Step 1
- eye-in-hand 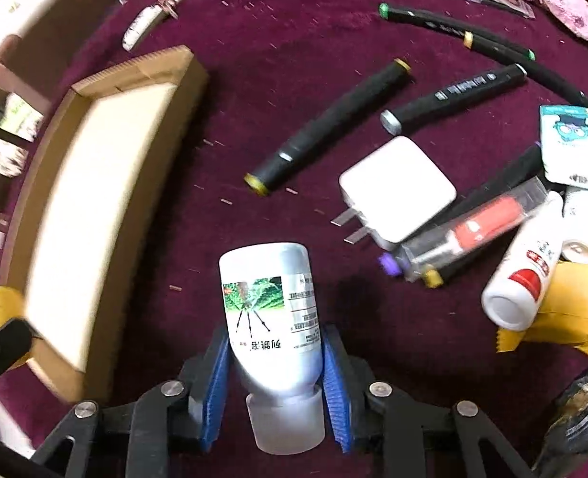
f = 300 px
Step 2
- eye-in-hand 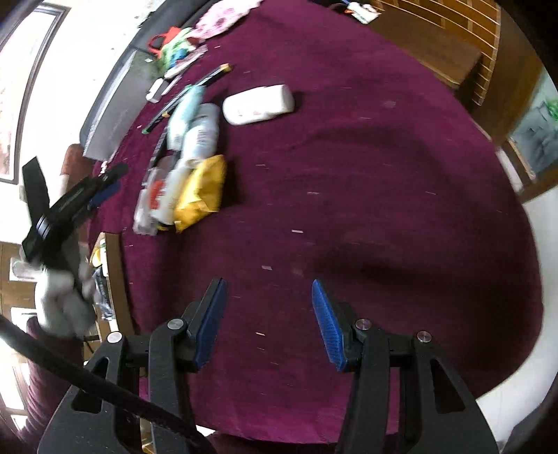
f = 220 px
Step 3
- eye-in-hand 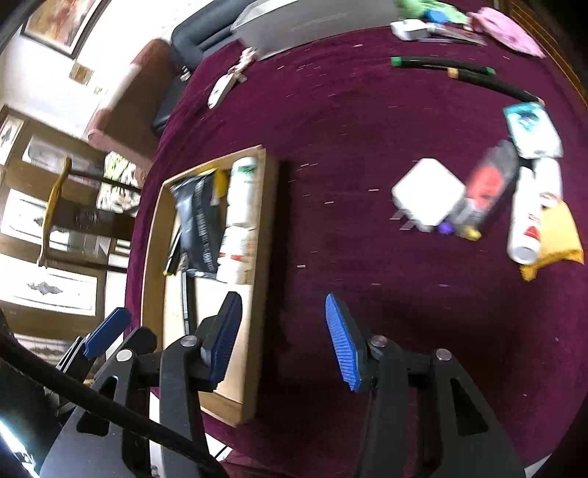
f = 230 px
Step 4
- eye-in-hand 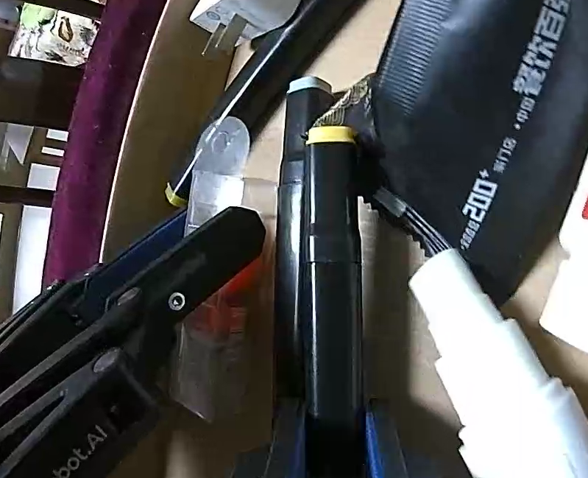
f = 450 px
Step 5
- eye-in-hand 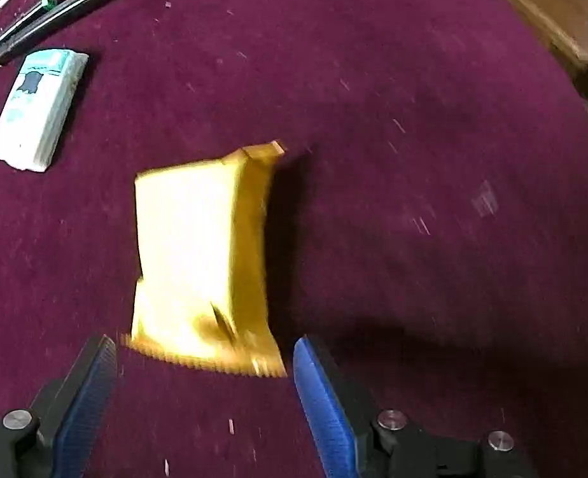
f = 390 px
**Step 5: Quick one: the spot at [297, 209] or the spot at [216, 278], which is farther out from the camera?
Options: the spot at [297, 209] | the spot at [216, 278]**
the spot at [297, 209]

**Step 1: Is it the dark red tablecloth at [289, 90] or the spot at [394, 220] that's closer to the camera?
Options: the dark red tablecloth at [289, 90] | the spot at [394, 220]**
the spot at [394, 220]

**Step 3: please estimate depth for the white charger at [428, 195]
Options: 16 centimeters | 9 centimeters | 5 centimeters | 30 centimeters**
16 centimeters

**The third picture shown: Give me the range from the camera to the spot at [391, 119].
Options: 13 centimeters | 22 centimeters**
22 centimeters

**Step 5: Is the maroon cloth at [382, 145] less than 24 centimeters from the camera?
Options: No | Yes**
Yes

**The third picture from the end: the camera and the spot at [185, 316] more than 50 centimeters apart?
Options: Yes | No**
No

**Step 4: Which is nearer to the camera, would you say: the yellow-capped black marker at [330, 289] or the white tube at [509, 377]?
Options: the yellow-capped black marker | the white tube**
the white tube

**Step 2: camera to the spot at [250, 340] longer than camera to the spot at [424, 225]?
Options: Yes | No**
Yes

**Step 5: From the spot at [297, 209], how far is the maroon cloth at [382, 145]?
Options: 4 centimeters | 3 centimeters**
4 centimeters

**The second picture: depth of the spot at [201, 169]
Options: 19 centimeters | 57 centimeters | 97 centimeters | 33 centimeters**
19 centimeters

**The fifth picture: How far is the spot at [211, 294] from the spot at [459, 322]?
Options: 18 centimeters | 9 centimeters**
9 centimeters

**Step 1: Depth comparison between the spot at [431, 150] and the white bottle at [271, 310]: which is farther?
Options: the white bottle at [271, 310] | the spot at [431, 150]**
the spot at [431, 150]

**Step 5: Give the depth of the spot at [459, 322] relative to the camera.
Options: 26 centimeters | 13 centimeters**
13 centimeters

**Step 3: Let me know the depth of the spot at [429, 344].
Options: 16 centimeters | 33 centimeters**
16 centimeters

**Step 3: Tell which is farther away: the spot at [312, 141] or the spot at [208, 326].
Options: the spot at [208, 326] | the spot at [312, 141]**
the spot at [312, 141]

